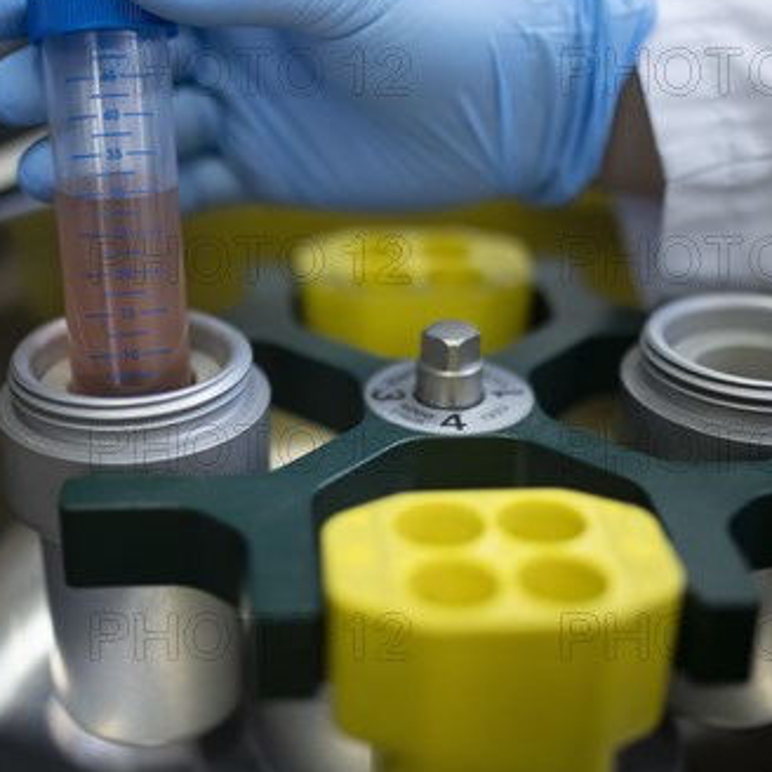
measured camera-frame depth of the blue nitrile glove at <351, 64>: 48.1 cm.
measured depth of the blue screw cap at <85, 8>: 39.3 cm.
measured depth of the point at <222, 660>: 43.1 cm.
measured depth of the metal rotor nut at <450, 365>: 43.6 cm.
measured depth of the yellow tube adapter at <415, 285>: 52.5 cm.
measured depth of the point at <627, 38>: 49.0 cm.
